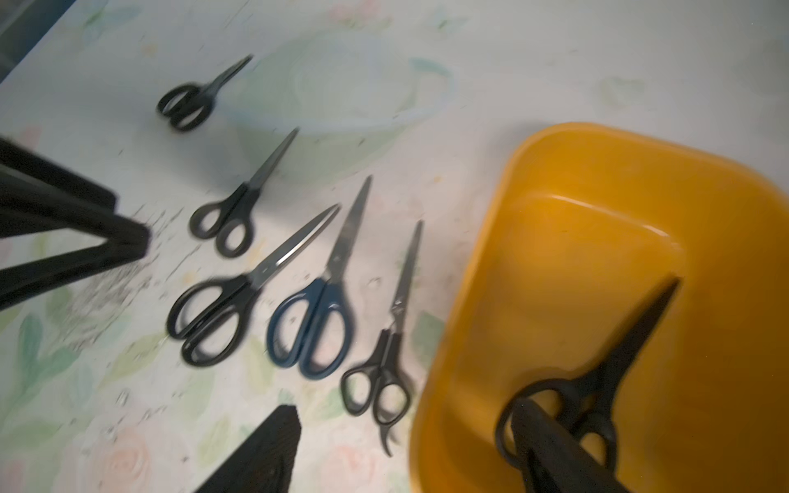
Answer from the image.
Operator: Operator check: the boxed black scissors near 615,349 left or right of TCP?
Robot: Right
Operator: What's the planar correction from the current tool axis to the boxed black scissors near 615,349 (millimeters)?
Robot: 152 mm to the right, 55 mm down
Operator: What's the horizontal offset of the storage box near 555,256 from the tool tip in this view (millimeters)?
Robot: 126 mm to the right
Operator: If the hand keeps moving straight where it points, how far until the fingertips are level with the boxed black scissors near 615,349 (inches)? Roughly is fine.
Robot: Approximately 3 in
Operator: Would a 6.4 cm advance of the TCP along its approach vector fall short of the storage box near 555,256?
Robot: Yes
